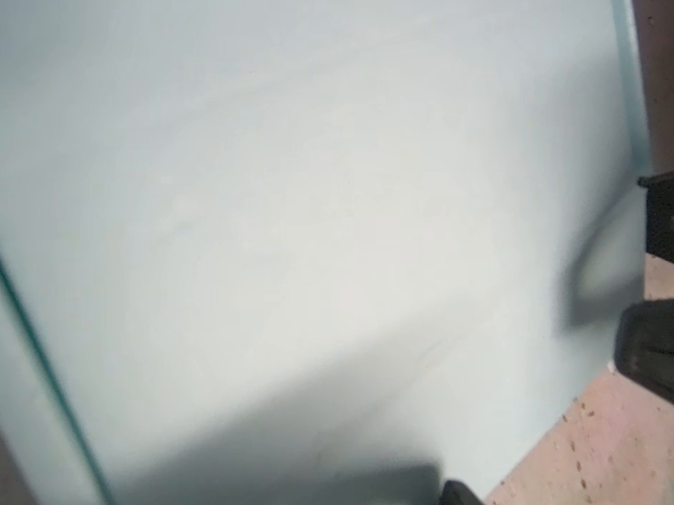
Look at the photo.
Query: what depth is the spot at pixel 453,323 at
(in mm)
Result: Somewhere near 97 mm.
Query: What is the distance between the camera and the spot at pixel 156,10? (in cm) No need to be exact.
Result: It's 6 cm away.
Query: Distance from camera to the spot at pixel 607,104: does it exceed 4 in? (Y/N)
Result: Y.
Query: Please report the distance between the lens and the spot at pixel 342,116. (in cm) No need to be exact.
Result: Around 7 cm.
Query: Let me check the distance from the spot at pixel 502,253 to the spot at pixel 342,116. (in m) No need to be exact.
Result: About 0.05 m.
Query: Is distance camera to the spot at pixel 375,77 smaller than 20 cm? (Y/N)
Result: Y.
